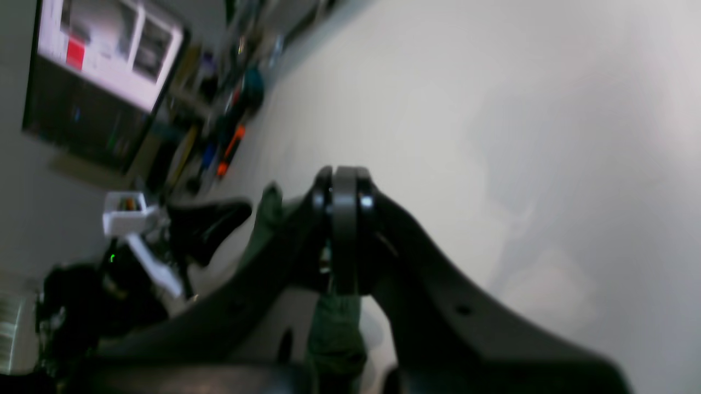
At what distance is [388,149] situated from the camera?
0.31 meters

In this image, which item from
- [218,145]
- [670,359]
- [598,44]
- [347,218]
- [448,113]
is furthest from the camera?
[218,145]

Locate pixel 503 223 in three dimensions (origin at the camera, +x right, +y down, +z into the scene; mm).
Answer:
(103, 18, 202)

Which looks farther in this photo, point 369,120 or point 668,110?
point 369,120

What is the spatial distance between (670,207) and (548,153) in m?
0.07

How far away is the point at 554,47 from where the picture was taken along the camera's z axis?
8.31 inches

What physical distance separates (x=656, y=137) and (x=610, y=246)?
0.06 meters

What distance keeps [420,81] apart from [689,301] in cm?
25.2

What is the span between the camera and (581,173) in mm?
177

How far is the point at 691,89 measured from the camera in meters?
0.15

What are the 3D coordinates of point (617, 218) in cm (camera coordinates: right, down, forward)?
(14.3, 1.1, 16.0)

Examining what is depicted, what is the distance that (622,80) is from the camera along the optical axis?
175mm

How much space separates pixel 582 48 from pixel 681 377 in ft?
0.62

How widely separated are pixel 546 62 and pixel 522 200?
0.10 metres

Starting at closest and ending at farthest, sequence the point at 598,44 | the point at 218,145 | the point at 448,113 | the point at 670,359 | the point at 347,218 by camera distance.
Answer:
the point at 347,218, the point at 670,359, the point at 598,44, the point at 448,113, the point at 218,145

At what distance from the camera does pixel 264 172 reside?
523 millimetres

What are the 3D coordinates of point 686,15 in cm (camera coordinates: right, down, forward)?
(18.4, -10.0, 16.0)

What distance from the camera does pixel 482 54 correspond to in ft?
0.84

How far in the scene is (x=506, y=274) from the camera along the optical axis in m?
0.19

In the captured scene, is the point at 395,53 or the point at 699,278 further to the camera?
the point at 395,53

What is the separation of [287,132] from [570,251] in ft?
1.43

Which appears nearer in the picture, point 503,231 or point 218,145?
point 503,231

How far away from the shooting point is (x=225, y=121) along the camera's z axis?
806 millimetres
